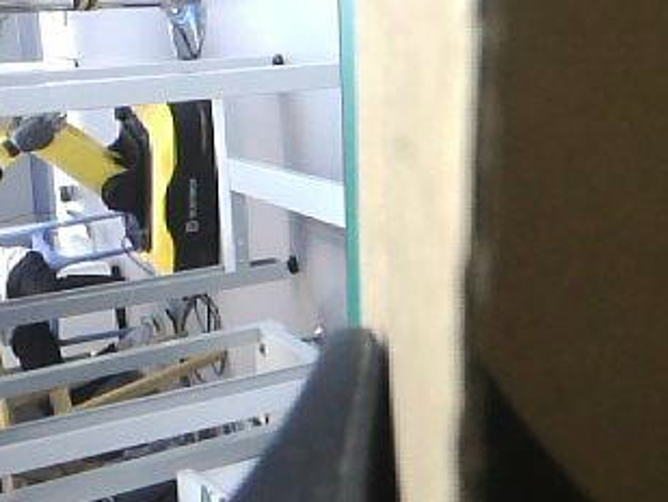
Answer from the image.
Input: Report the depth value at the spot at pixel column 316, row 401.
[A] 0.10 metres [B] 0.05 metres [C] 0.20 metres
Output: A
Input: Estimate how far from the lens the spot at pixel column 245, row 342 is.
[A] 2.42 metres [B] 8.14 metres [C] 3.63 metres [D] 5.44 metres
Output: A
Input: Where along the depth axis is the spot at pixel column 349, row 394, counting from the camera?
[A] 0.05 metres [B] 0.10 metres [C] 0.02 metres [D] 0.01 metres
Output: B
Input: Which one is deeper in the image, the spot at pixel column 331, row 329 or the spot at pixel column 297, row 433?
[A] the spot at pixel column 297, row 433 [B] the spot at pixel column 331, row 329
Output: B
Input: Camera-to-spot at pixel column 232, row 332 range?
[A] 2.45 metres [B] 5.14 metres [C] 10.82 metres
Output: A
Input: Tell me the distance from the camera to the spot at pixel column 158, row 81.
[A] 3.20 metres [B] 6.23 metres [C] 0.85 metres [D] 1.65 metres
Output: D
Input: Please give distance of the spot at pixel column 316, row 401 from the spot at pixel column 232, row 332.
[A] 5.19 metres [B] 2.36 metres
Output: B
